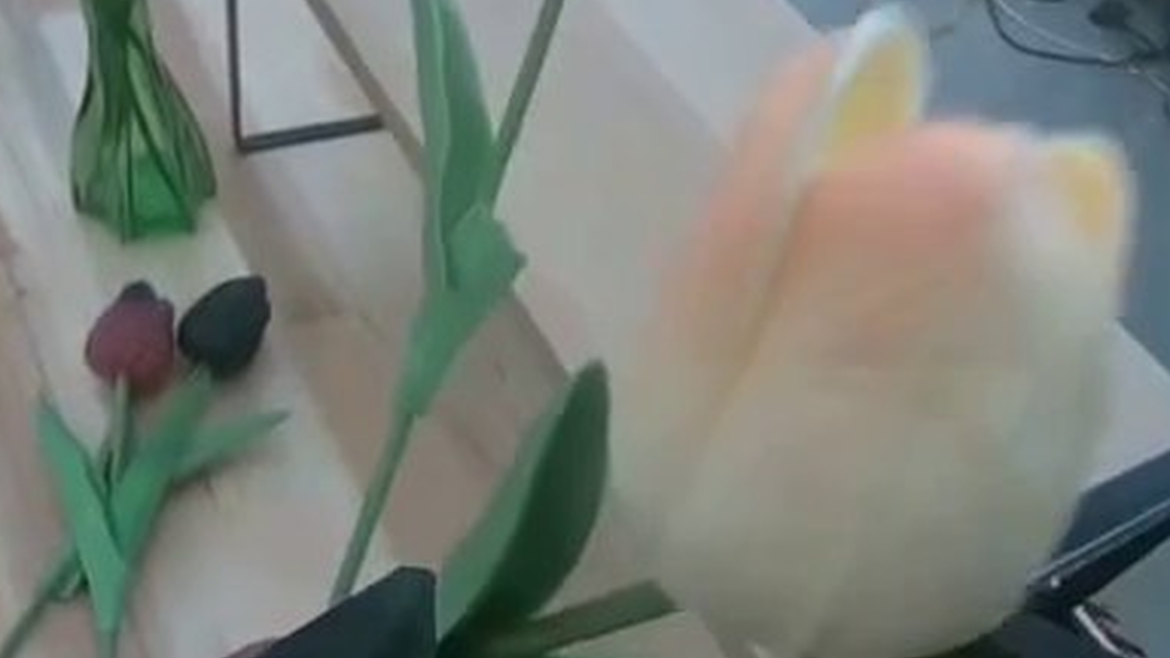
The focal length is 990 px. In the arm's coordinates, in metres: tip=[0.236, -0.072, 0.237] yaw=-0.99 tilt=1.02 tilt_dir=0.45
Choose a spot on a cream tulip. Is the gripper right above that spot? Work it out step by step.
Cream tulip: pixel (885, 370)
Going straight down, the gripper lands at: (661, 598)
Error right in the image ≈ 0.003 m
Error up in the image ≈ -0.005 m (as if seen from straight overhead; perspective puts the point's pixel above the landing spot)
Image right, in the arm's axes = (cos(yaw), sin(yaw)) = (cos(-0.99), sin(-0.99)) = (0.549, -0.836)
Image up, in the arm's axes = (-sin(yaw), cos(yaw)) = (0.836, 0.549)
Move = error right × image right + error up × image up = 0.003 × (0.549, -0.836) + (-0.005) × (0.836, 0.549) = (-0.003, -0.005) m
Target = tip + move = (0.236, -0.072) + (-0.003, -0.005) = (0.233, -0.077) m
Distance to move = √((-0.003)² + (-0.005)²) = 0.006 m
Lined up (within 0.02 m)? 0.006 < 0.02, so yes
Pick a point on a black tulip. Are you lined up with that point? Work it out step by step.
Black tulip: pixel (223, 324)
Going straight down, the gripper lands at: (661, 598)
Error right in the image ≈ -0.110 m
Error up in the image ≈ 0.234 m
Image right, in the arm's axes = (cos(yaw), sin(yaw)) = (cos(-0.99), sin(-0.99)) = (0.549, -0.836)
Image up, in the arm's axes = (-sin(yaw), cos(yaw)) = (0.836, 0.549)
Move = error right × image right + error up × image up = -0.110 × (0.549, -0.836) + 0.234 × (0.836, 0.549) = (0.135, 0.220) m
Target = tip + move = (0.236, -0.072) + (0.135, 0.220) = (0.371, 0.148) m
Distance to move = √(0.135² + 0.220²) = 0.258 m
Lined up (within 0.02 m)? 0.258 ≥ 0.02, so no
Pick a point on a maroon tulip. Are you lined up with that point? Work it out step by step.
Maroon tulip: pixel (132, 336)
Going straight down, the gripper lands at: (661, 598)
Error right in the image ≈ -0.143 m
Error up in the image ≈ 0.219 m
Image right, in the arm's axes = (cos(yaw), sin(yaw)) = (cos(-0.99), sin(-0.99)) = (0.549, -0.836)
Image up, in the arm's axes = (-sin(yaw), cos(yaw)) = (0.836, 0.549)
Move = error right × image right + error up × image up = -0.143 × (0.549, -0.836) + 0.219 × (0.836, 0.549) = (0.105, 0.240) m
Target = tip + move = (0.236, -0.072) + (0.105, 0.240) = (0.341, 0.168) m
Distance to move = √(0.105² + 0.240²) = 0.262 m
Lined up (within 0.02 m)? 0.262 ≥ 0.02, so no
